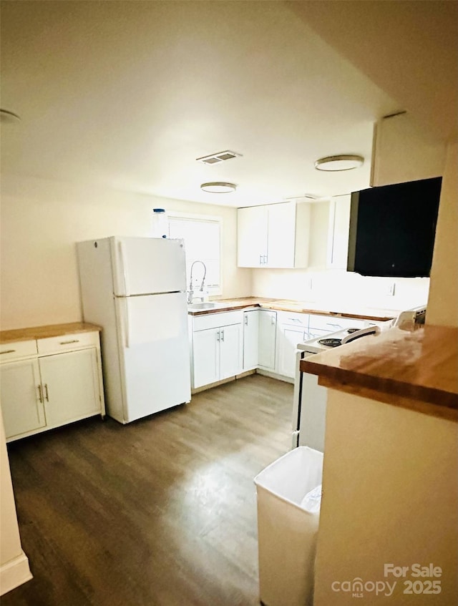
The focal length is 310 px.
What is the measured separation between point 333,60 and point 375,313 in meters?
2.65

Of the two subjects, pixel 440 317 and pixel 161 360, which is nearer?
pixel 440 317

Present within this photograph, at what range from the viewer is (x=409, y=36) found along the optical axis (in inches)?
26.4

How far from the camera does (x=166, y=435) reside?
2666 millimetres

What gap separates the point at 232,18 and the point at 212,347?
289 cm

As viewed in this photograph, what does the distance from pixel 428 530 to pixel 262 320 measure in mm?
3241

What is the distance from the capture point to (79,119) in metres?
1.62

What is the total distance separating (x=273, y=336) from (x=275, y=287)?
96 cm

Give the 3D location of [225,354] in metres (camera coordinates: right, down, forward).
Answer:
(-0.04, 0.60, 3.62)

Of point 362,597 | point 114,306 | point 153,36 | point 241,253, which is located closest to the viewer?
point 362,597

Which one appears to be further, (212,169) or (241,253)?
(241,253)

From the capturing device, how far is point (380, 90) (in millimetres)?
1319

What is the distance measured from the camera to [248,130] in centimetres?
175

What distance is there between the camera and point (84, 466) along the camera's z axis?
2.26 meters

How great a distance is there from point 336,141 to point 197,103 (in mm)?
931

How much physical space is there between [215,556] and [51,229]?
286 centimetres

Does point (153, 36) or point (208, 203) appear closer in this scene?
point (153, 36)

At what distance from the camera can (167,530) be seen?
1.70 metres

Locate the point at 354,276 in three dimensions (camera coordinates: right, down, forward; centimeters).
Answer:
(150, -32, 373)

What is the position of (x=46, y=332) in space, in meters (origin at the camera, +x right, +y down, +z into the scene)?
(-1.57, 0.25, 2.67)

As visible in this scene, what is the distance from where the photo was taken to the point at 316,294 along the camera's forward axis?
13.5ft

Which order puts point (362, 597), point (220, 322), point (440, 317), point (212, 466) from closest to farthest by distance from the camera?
point (362, 597), point (440, 317), point (212, 466), point (220, 322)

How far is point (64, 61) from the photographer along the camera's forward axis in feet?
3.79
